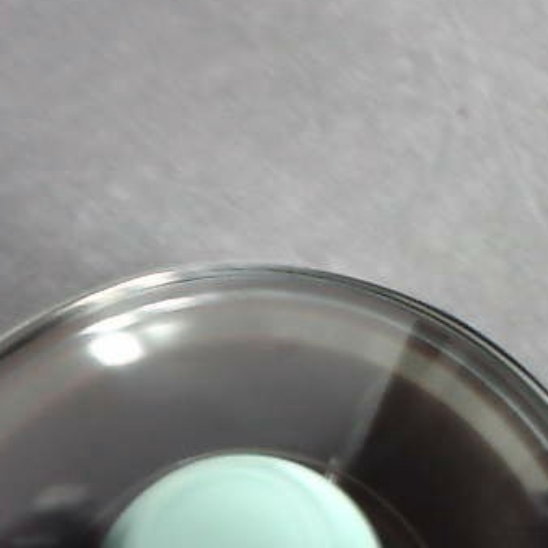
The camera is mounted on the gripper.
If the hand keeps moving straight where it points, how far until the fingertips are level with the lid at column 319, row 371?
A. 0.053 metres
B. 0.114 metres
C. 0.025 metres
A

